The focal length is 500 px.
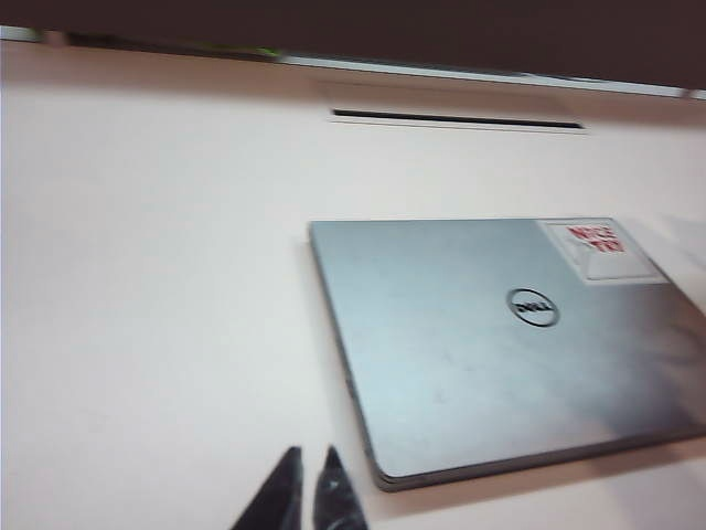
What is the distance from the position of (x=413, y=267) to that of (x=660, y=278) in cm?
23.9

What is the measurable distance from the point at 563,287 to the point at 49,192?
44.8cm

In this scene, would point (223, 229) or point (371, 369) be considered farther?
point (223, 229)

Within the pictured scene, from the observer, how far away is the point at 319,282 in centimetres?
41.1

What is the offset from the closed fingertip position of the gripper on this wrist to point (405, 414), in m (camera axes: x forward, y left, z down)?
(0.217, -0.036, 0.054)

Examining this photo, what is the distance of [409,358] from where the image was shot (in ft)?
1.13

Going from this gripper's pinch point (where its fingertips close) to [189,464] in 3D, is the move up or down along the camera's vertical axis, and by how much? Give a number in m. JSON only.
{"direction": "down", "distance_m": 0.075}

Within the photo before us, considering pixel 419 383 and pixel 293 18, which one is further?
pixel 293 18

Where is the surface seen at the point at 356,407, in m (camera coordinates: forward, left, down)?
(0.317, 0.004, 0.090)

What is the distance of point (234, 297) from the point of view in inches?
15.05

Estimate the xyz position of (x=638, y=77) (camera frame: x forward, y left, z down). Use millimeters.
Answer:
(873, -478, -327)

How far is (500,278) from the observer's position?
1.394 ft

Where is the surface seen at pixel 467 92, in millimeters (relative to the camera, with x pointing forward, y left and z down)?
(767, -160, -266)

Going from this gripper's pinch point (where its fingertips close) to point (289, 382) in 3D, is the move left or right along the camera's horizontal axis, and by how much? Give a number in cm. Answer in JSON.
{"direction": "left", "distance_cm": 4.0}

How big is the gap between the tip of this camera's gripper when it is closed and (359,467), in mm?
223

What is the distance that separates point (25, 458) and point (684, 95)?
43.84 inches

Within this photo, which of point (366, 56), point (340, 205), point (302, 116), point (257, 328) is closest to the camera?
point (257, 328)

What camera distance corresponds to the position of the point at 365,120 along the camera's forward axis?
2.093 feet

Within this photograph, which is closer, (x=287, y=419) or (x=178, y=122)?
(x=287, y=419)

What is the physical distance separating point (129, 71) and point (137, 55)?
4.9cm

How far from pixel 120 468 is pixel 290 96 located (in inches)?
19.69

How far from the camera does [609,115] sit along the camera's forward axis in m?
0.80

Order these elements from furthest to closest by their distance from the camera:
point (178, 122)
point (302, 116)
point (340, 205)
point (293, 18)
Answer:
point (293, 18)
point (302, 116)
point (178, 122)
point (340, 205)

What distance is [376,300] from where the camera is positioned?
14.99 inches

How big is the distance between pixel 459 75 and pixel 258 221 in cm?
51.1

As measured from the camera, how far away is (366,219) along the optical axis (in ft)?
1.59

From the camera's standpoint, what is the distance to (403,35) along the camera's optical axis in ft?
2.36
